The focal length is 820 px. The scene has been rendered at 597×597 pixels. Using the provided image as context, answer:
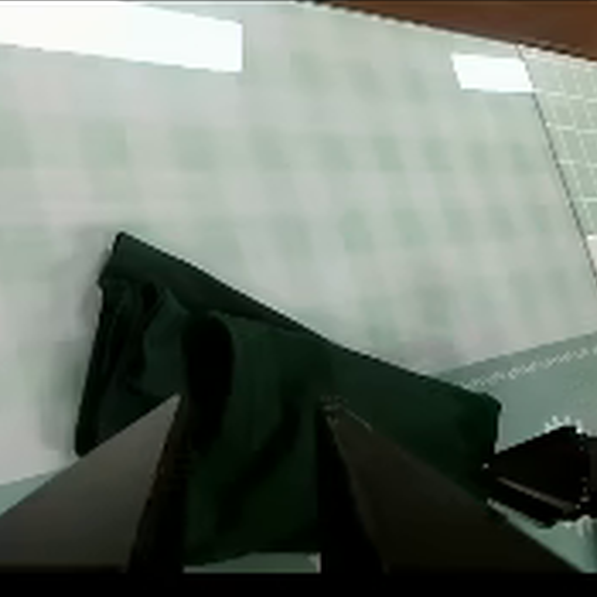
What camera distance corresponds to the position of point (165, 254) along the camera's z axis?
568mm

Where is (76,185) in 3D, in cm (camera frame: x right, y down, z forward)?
(-14.9, -7.6, 54.7)

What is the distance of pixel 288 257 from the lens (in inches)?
25.93

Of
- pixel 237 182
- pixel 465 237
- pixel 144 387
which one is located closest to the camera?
pixel 144 387

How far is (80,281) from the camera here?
0.526m

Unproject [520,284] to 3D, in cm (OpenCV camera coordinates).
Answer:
(23.3, -1.4, 87.2)

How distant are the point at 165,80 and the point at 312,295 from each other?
204 millimetres

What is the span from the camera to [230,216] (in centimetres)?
63.0

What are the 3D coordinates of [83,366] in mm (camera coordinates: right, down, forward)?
(-135, 43, 510)

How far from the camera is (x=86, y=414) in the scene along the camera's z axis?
0.496 metres

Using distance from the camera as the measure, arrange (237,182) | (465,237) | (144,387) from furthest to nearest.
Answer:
(465,237) > (237,182) > (144,387)

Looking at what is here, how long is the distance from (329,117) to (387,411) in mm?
280

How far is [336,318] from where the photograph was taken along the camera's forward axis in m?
0.673

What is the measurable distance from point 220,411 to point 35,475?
12.5cm

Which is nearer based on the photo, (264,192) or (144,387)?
(144,387)

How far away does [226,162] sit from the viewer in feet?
2.118

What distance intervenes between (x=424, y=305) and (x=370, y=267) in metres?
0.071

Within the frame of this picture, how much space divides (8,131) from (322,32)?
361 mm

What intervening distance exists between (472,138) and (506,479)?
436 millimetres

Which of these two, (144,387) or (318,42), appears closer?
(144,387)

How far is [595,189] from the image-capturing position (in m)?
1.056

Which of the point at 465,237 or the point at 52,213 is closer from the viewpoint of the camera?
the point at 52,213

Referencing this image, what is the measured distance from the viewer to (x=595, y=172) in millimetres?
1071
